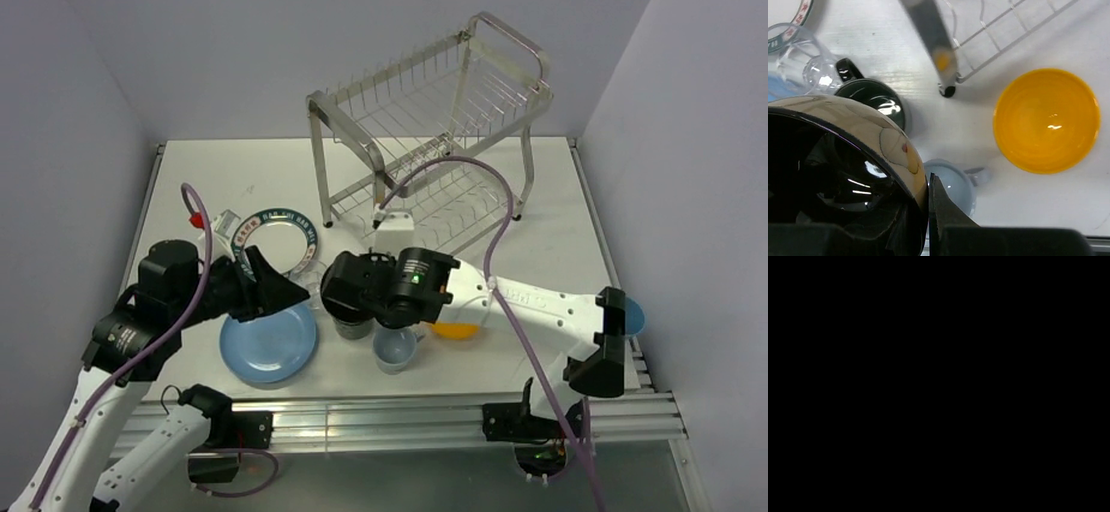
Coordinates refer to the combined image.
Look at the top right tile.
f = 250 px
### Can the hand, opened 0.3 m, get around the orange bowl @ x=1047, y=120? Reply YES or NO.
YES.

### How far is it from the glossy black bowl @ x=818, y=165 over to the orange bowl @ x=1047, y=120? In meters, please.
0.289

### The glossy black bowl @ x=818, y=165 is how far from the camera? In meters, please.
0.162

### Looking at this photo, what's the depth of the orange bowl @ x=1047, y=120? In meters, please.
0.332

